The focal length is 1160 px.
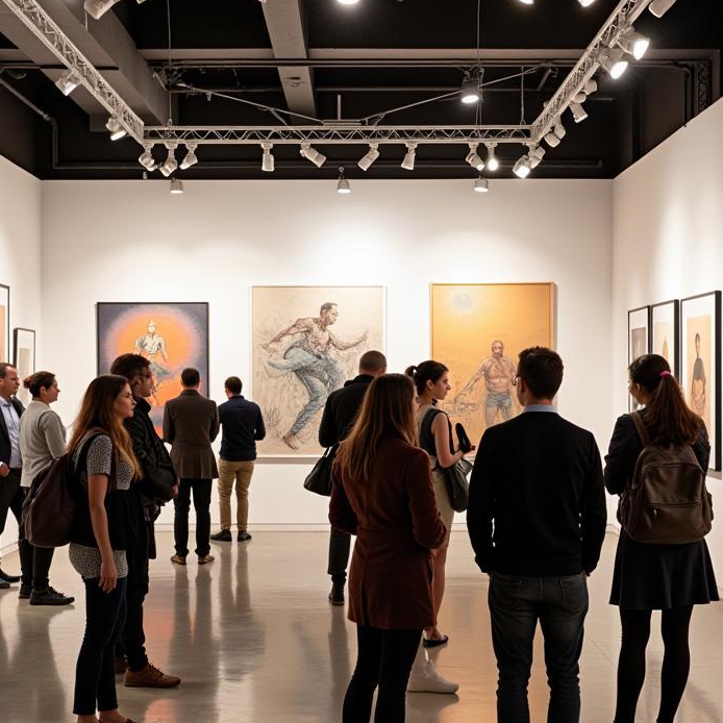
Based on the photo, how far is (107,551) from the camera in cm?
490

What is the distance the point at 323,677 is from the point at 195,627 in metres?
1.61

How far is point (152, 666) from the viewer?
20.9 feet

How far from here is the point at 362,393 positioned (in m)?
7.77

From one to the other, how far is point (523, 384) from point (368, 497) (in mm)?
738

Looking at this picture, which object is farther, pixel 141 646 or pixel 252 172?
pixel 252 172

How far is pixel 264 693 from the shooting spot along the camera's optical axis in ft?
19.7

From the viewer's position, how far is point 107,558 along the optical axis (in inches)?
193

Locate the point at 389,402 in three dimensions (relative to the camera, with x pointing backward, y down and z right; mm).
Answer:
(-4168, 148, 99)

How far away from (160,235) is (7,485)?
4.63m

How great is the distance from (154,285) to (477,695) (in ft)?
26.8

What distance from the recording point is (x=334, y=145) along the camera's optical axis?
1324 centimetres

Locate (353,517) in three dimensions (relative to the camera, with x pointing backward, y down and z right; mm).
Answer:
(-4305, 579, -29)

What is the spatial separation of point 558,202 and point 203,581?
6153 mm

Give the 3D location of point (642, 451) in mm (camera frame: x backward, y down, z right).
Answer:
(-4690, 367, 1143)

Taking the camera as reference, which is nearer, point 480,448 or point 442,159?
point 480,448

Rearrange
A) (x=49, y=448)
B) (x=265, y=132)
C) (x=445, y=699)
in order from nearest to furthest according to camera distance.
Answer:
(x=445, y=699)
(x=49, y=448)
(x=265, y=132)

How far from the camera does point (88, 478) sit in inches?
193

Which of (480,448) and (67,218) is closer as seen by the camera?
(480,448)

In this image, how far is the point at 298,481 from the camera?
1288 cm

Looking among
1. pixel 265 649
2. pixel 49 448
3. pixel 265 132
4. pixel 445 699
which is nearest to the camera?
pixel 445 699

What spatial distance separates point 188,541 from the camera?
1073 centimetres

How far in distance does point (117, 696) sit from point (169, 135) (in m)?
7.00
